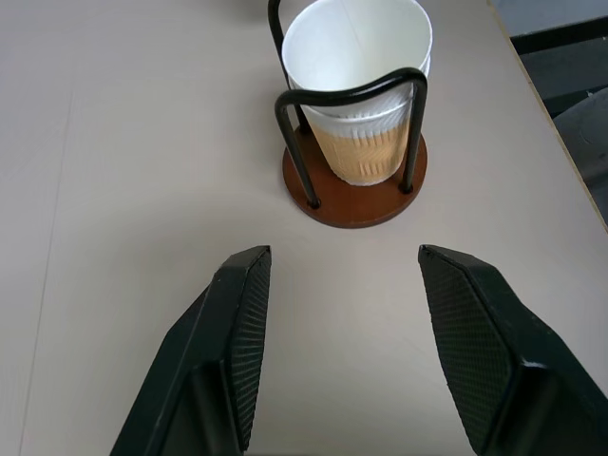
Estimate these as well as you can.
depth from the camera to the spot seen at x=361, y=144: 20.0 centimetres
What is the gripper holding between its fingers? Nothing
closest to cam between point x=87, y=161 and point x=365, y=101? point x=365, y=101
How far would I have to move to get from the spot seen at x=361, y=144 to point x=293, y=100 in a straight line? 5.3 centimetres
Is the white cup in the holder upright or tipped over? The white cup is standing upright with its open end facing up.
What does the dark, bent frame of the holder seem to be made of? Dark metal rod or wire
